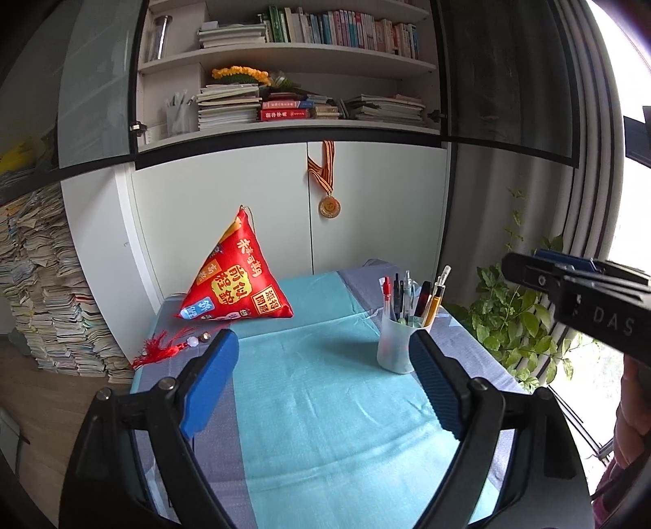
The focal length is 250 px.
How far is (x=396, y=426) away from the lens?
25.5 centimetres

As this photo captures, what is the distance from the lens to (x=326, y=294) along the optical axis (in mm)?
523

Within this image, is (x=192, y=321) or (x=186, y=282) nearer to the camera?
(x=192, y=321)

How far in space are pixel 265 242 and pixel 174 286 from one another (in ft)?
1.12

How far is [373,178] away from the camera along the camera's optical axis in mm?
749

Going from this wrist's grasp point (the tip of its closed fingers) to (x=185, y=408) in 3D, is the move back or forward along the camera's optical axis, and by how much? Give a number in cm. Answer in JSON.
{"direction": "back", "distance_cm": 6.8}

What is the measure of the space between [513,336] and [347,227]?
2.052 ft

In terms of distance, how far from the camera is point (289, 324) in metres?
0.44

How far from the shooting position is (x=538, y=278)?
102 millimetres

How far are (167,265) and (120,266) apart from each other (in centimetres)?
16.2

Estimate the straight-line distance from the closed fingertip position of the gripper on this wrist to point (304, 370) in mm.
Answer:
249

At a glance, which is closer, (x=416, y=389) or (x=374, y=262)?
(x=416, y=389)

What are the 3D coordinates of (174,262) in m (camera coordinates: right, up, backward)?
(-0.469, 0.011, -0.670)

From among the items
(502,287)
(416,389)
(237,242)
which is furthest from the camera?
(502,287)

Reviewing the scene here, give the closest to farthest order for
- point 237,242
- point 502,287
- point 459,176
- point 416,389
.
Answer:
point 416,389 < point 237,242 < point 502,287 < point 459,176

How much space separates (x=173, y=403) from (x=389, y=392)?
0.31 meters

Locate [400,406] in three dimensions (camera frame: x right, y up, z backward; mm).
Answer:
(97, -186, -282)

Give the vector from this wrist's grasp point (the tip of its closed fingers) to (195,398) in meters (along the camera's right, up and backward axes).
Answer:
(-0.046, -0.011, 0.061)

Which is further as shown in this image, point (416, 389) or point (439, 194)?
point (439, 194)

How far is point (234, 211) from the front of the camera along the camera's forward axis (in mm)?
667

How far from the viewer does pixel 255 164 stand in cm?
62.7

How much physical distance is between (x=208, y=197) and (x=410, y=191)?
2.132 ft

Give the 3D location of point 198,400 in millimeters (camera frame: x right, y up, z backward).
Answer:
(-46, -48, -71)

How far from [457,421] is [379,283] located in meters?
0.50

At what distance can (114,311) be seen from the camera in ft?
1.95

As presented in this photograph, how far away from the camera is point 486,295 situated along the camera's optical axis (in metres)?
0.59

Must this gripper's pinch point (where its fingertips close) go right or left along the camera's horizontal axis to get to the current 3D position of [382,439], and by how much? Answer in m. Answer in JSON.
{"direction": "right", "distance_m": 0.067}
